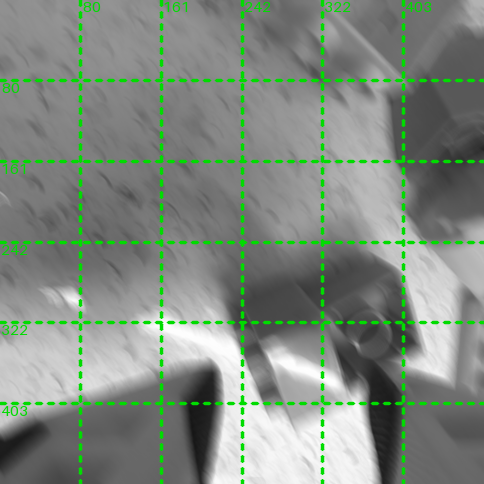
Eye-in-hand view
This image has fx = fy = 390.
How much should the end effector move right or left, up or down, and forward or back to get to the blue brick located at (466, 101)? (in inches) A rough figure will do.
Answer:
Right 2 inches / up 2 inches / forward 2 inches
